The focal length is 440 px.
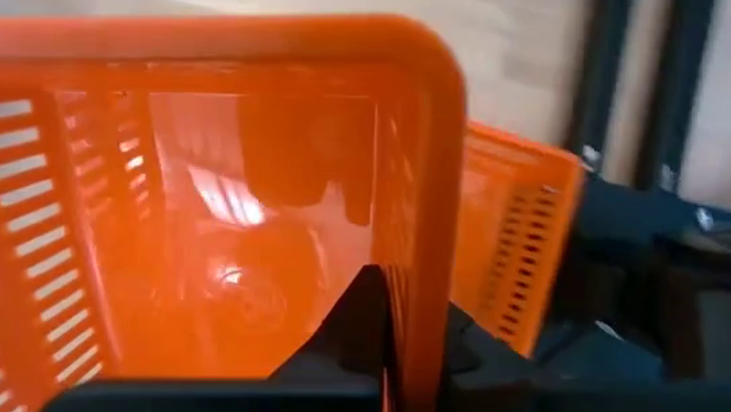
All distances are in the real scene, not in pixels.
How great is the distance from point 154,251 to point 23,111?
7.3 cm

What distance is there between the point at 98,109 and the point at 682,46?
1.198 ft

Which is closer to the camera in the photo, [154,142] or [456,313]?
[456,313]

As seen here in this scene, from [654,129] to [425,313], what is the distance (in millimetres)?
323

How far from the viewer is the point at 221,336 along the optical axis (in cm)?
19.4

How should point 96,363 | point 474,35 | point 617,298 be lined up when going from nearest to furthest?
point 96,363, point 617,298, point 474,35

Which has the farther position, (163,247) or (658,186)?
(658,186)

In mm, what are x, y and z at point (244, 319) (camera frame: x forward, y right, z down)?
(194, -55, 51)

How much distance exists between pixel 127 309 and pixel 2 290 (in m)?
0.050

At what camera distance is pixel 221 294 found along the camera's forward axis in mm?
193

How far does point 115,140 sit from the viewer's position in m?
0.175

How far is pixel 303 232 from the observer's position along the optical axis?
7.56 inches

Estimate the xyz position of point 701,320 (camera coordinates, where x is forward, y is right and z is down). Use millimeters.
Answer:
(172, 128, 44)

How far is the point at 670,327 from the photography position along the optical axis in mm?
199

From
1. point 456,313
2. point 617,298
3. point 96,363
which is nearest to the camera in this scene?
point 456,313

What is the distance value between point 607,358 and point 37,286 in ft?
1.002

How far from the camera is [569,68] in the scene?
11.98 inches

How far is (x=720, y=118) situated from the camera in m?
0.318

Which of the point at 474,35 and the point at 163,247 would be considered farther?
the point at 474,35

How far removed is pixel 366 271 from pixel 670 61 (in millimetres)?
326

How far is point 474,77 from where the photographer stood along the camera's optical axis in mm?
297

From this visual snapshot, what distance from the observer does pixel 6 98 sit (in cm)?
13.7

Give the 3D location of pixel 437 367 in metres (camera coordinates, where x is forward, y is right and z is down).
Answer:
(0.063, 0.010, 0.023)
